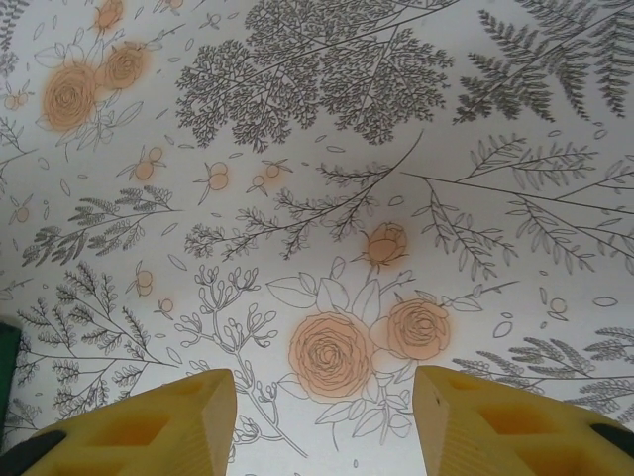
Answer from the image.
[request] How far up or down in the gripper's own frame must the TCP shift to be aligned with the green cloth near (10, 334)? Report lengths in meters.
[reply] down 0.071m
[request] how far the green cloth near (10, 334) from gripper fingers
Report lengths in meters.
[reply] 0.220m
